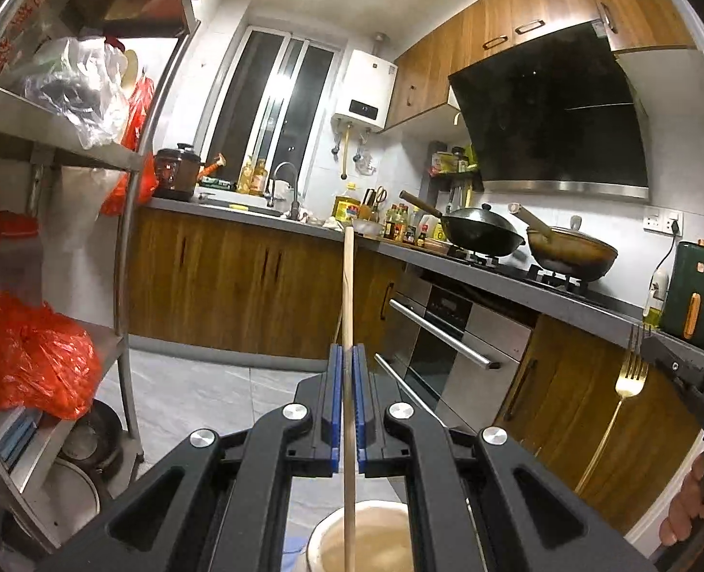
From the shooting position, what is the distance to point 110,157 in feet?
1.127

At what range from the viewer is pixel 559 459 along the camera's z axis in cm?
38.7

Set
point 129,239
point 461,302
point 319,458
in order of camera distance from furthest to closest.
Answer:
1. point 461,302
2. point 129,239
3. point 319,458

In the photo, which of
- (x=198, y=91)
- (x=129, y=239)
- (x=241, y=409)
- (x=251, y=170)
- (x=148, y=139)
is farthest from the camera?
(x=251, y=170)

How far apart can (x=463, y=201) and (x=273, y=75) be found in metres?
1.588

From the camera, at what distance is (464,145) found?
5.052 ft

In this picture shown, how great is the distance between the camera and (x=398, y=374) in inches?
38.58

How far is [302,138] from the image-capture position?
190.5cm

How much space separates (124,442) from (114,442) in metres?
0.090

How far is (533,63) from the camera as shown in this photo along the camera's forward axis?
71.1 cm

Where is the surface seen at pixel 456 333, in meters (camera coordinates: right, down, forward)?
(0.280, 0.127, 0.753)

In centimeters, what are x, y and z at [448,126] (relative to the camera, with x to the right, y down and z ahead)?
(54.3, -88.9, 142.6)

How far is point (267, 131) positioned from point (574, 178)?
185.5 centimetres

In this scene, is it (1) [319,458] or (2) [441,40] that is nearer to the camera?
(1) [319,458]

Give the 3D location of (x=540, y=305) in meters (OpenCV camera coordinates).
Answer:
(0.370, 0.040, 0.499)

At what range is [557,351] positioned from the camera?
0.466 metres

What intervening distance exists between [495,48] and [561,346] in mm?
1195

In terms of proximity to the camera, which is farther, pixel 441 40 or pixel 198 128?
pixel 198 128

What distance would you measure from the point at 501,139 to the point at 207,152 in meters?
1.779

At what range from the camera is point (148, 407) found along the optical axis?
35.65 inches

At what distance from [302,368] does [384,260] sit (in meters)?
0.769

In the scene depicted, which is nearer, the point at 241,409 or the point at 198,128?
the point at 241,409

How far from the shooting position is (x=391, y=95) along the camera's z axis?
5.641 ft
